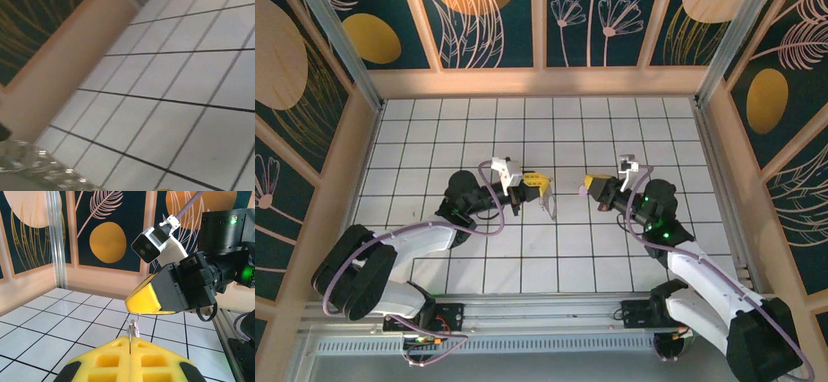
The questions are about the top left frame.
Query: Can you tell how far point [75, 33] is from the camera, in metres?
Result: 0.858 metres
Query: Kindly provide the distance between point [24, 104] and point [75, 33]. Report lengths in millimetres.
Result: 206 millimetres
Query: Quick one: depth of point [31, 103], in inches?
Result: 31.8 inches
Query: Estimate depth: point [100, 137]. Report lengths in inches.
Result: 23.7 inches
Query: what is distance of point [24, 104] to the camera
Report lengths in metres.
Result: 0.800 metres
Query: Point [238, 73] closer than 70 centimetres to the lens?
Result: Yes
